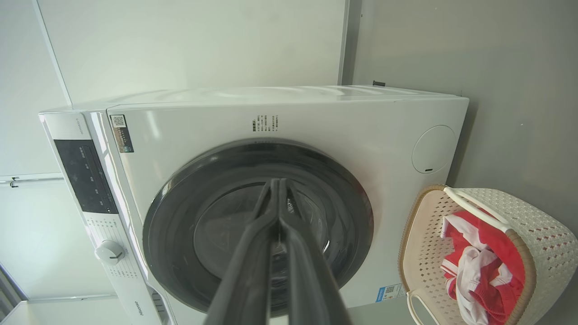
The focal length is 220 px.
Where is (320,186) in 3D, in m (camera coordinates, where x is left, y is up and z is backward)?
(-0.067, -0.015, -0.470)

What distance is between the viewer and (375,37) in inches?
33.32

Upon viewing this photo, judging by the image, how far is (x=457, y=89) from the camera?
512mm

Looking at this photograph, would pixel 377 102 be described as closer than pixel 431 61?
Yes

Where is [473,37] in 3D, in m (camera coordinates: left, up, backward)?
(-0.404, 0.309, -0.461)

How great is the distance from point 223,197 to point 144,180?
154 millimetres

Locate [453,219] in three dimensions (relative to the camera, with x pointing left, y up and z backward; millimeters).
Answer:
(-360, -87, -473)

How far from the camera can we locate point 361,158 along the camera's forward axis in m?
0.476

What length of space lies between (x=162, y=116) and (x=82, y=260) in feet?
4.435

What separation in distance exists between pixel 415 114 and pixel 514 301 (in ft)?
1.194

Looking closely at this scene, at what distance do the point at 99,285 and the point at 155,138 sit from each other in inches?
56.45

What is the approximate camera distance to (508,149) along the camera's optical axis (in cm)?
40.8

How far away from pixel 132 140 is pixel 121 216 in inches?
7.84

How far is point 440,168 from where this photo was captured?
0.512 meters

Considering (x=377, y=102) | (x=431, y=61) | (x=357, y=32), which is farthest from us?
(x=357, y=32)

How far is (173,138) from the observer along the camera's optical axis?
0.409m

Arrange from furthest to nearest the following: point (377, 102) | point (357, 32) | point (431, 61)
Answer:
1. point (357, 32)
2. point (431, 61)
3. point (377, 102)

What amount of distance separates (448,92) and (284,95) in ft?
1.338

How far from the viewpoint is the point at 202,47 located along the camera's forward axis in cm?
87.0

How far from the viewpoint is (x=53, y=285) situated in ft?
4.060

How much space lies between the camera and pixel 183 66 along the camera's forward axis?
88.8 centimetres
